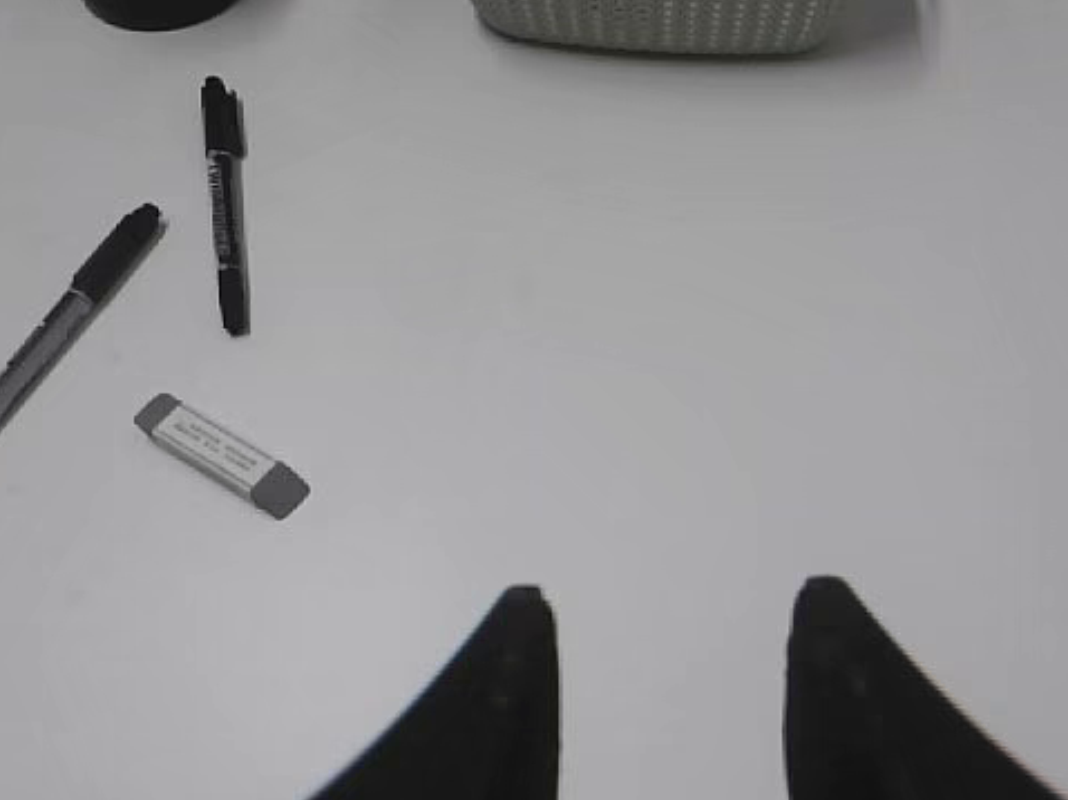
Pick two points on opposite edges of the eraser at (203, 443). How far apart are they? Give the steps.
Real span ~ 6.2 cm
Endpoints: (146, 407), (299, 504)
Span in the image = sqrt((299 - 146)**2 + (504 - 407)**2) = 181 px
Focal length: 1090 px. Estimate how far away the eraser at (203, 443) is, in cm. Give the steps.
Distance from the camera = focal length * real span / span in the image = 1090 * 6.2 / 181 = 37.3 cm
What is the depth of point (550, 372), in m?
0.393
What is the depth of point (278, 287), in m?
0.409
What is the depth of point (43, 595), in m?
0.339
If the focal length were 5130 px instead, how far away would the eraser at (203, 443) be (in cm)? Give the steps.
Distance from the camera = focal length * real span / span in the image = 5130 * 6.2 / 181 = 175.7 cm
